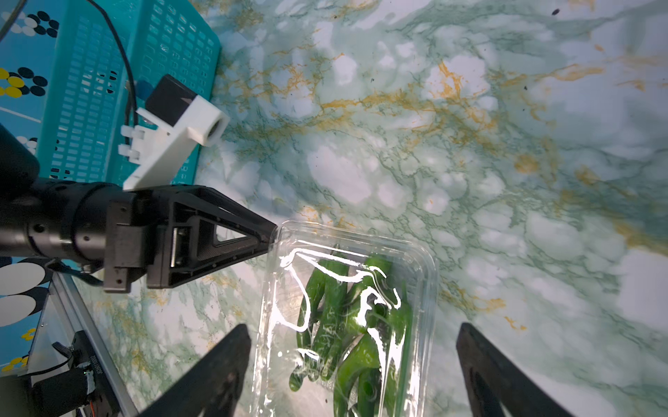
how far left-right is the container located at (x=367, y=343) relative to the hand
Write numbers in words.
=> Two centimetres to the right.
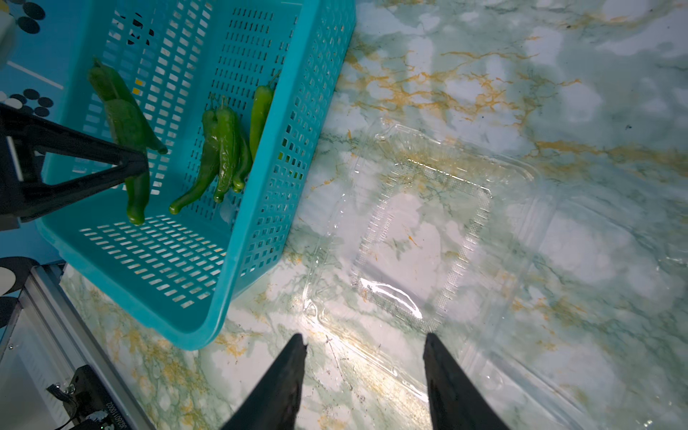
how far left-right is the container located at (x=438, y=221) relative to the hand
Write numbers in words.
=> Eight centimetres to the right.
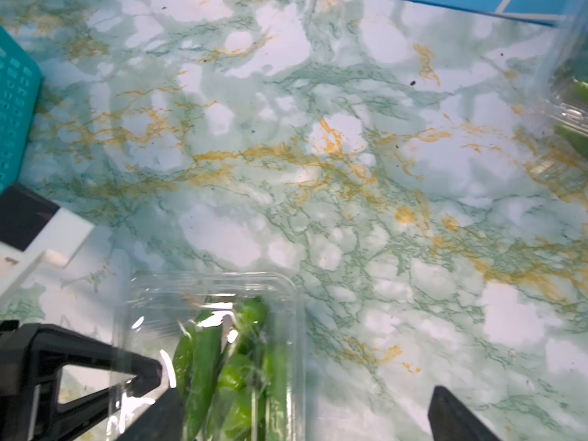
how far left-right is the container located at (x=211, y=308) relative to the hand
Write numbers in words.
=> Seven centimetres to the left.
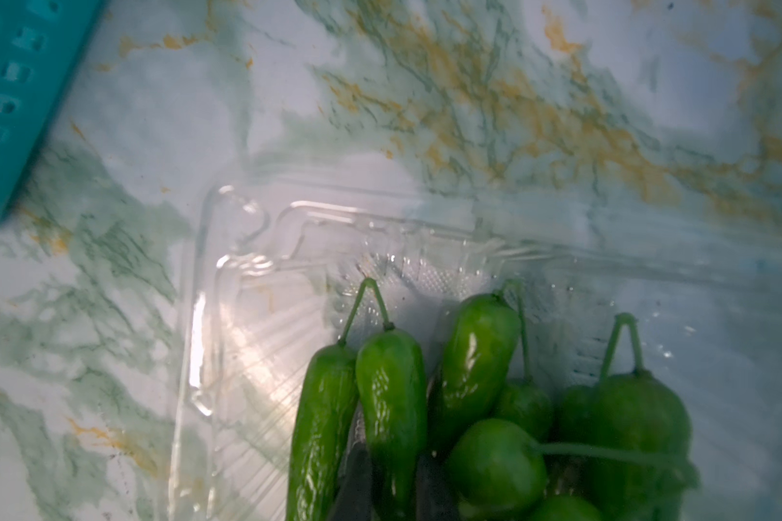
how far left-right is the container located at (x=724, y=294) relative to the hand
Write numbers in words.
=> Twelve centimetres to the right.
